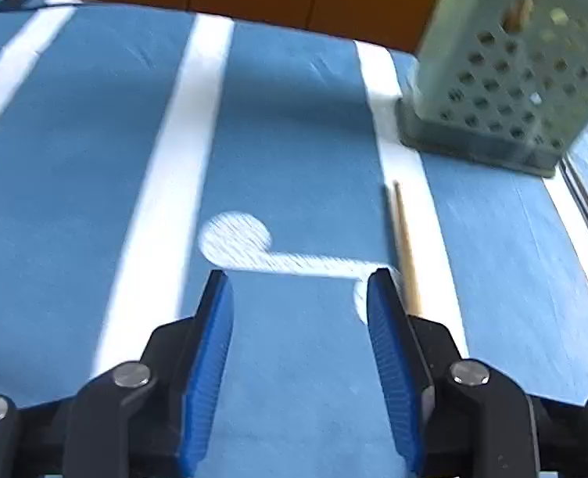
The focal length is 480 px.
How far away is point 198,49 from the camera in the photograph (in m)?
0.322

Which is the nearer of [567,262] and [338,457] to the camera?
[338,457]

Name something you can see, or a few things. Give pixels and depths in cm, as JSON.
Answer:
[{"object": "green perforated utensil holder", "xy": [522, 80], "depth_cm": 25.5}]

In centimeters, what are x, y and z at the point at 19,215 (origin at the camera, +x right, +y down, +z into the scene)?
(-13.2, -0.7, 20.4)

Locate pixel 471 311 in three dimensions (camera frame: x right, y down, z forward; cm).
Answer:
(8.9, 3.8, 22.9)

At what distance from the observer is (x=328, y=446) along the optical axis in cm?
17.4

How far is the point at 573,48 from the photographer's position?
0.760ft

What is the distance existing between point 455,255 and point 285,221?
9.4cm

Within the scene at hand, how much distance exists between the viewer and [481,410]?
0.232 feet

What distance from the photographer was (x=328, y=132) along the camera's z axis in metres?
0.295

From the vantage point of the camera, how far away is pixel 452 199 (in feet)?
0.917

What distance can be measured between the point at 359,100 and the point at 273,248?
5.82 inches

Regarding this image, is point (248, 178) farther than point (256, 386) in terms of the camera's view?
Yes

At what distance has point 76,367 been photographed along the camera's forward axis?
0.558 ft

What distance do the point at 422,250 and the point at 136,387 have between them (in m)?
0.198

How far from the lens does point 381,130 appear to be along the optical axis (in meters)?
0.308

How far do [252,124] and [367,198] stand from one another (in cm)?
8.2

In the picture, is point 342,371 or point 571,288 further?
point 571,288
